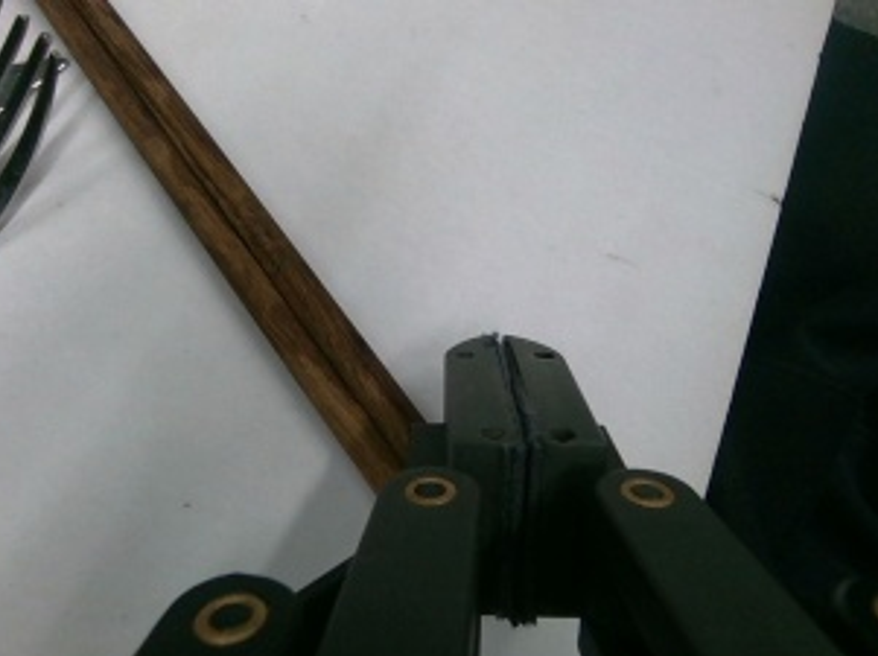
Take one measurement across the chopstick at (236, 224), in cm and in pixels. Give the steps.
True size ≈ 1.3 cm
Endpoints: (205, 246), (261, 208)
Size in pixels = √((261 - 205)² + (246 - 208)²) = 68 px
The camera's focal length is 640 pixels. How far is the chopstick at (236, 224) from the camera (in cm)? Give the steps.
Depth = focal length × true size / size in pixels = 640 × 1.3 / 68 = 12.2 cm
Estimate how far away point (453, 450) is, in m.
0.08
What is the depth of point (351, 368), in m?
0.10
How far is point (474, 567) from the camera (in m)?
0.06
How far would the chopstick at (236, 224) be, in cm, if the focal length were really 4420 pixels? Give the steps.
Depth = focal length × true size / size in pixels = 4420 × 1.3 / 68 = 84.5 cm
